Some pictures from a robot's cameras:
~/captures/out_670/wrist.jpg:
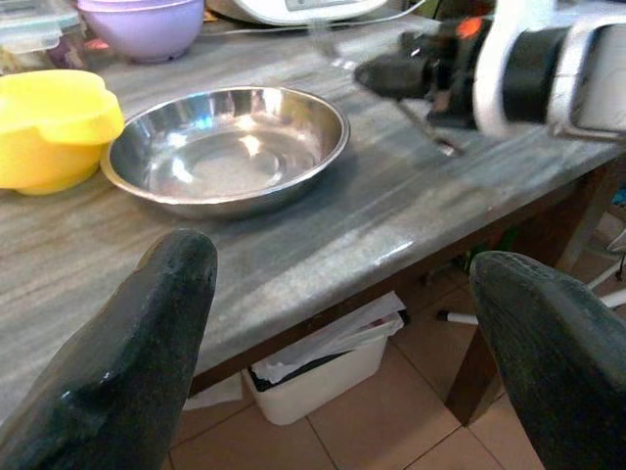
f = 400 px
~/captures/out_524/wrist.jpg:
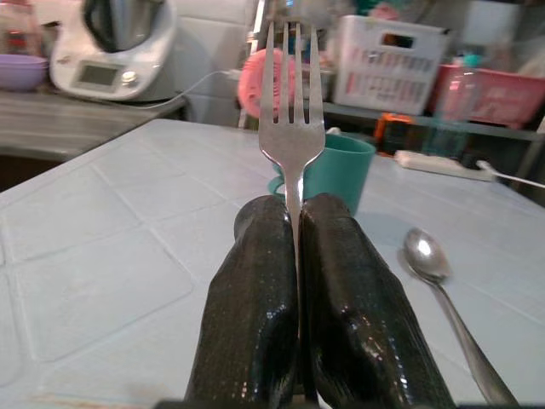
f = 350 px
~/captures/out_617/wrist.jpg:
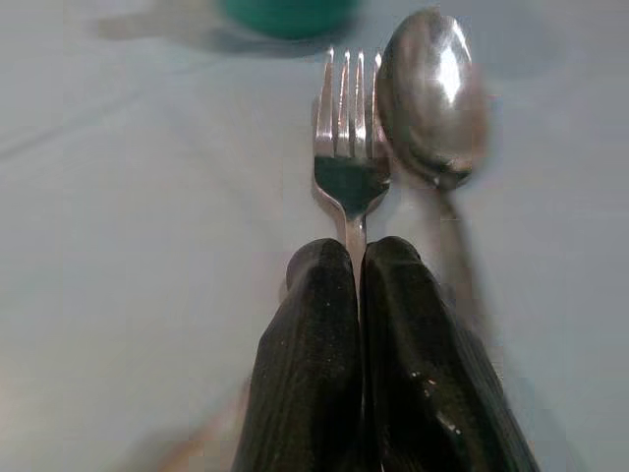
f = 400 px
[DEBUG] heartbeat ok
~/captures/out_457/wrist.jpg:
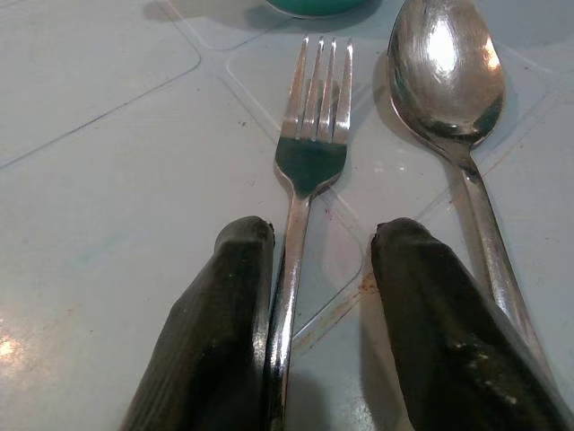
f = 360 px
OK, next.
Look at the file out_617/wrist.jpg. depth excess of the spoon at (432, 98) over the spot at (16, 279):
2.4 centimeters
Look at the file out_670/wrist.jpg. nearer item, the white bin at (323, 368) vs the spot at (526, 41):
the spot at (526, 41)
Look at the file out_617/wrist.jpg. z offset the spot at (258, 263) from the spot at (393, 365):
4.4 centimeters
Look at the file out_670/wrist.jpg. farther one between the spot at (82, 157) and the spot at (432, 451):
the spot at (432, 451)
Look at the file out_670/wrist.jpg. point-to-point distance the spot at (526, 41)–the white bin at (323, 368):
63.9 centimeters
